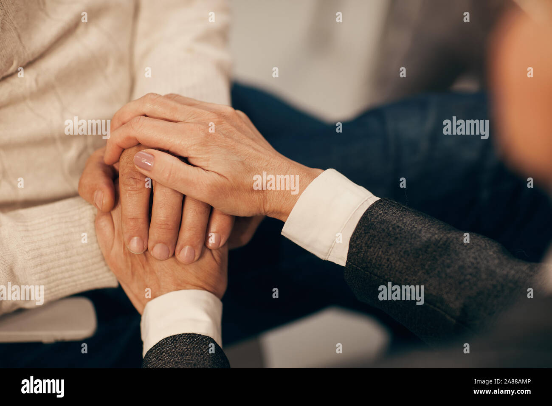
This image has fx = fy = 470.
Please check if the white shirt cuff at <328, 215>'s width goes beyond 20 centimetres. no
